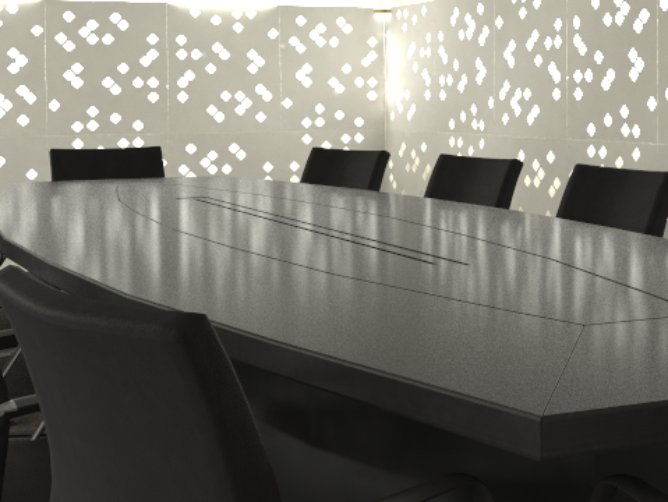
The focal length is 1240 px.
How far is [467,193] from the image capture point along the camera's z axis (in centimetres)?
371

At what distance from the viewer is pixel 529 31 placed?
5.21 metres

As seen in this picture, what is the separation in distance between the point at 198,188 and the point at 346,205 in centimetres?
77

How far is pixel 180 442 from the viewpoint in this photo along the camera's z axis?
3.72ft

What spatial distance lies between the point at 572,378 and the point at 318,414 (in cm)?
76

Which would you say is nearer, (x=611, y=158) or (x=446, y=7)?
(x=611, y=158)

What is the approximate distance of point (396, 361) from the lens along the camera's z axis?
4.38 ft

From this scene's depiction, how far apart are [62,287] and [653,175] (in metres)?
1.52

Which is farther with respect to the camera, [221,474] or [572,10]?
[572,10]

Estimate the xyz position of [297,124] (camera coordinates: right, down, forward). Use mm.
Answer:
(-189, -660, 6444)

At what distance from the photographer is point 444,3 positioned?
5.87 metres

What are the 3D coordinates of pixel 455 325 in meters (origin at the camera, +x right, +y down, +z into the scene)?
(0.15, 0.09, 1.54)

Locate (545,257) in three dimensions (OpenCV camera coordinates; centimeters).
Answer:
(37, 1, 216)

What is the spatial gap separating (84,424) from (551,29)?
4097mm

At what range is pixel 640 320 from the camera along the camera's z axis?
1562 mm

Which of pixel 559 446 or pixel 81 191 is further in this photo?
pixel 81 191

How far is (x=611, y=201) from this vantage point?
3105mm

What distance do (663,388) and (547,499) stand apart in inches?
15.7

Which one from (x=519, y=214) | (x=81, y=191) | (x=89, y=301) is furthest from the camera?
(x=81, y=191)

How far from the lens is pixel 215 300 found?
1.75 meters

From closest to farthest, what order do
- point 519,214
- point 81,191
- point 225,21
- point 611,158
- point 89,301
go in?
point 89,301, point 519,214, point 81,191, point 611,158, point 225,21

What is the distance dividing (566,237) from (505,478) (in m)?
0.93

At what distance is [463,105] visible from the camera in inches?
229
